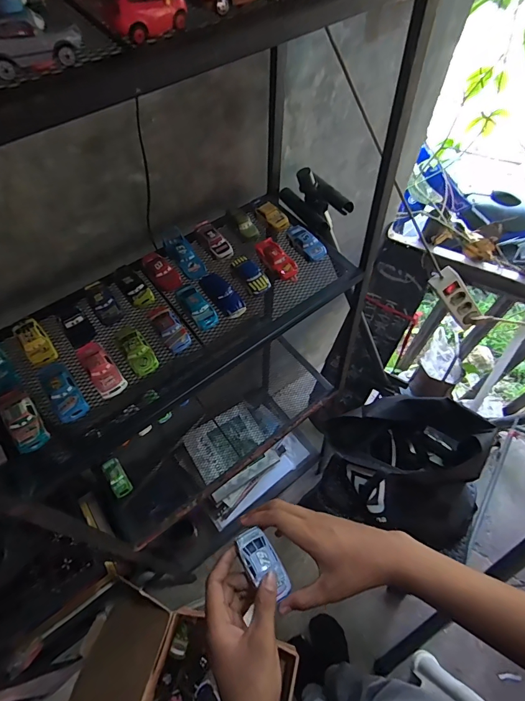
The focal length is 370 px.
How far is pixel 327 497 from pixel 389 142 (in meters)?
0.83

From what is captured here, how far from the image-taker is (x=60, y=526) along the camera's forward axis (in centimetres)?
49.4

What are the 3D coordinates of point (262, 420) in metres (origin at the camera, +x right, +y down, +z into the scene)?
(-0.001, 0.237, 1.261)

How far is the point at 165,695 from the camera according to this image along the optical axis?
738mm

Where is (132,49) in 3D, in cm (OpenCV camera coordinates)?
(-8.2, -18.9, 23.4)

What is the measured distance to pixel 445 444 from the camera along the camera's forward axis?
0.99 metres

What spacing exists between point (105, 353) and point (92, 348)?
18mm

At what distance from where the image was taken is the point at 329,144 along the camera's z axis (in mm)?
732

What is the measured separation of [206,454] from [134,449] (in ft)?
0.73

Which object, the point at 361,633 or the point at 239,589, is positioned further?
the point at 361,633

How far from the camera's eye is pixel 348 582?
0.36 meters

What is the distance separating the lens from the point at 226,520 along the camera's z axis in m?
1.16

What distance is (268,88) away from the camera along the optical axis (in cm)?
55.3

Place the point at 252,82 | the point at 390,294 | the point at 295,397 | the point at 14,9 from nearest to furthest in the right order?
the point at 14,9
the point at 252,82
the point at 390,294
the point at 295,397

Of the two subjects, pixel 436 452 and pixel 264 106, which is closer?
pixel 264 106

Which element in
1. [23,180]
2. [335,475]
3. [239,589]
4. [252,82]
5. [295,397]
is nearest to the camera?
[239,589]

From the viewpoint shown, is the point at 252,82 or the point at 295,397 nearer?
the point at 252,82

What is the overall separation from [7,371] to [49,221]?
0.21 m

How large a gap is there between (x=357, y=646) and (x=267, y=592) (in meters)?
1.11

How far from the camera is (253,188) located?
69.6cm

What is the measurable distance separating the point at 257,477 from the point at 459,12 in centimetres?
120.1

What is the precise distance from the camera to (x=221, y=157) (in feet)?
2.04

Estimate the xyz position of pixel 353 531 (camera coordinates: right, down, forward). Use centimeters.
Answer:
(9.6, 19.1, 39.3)
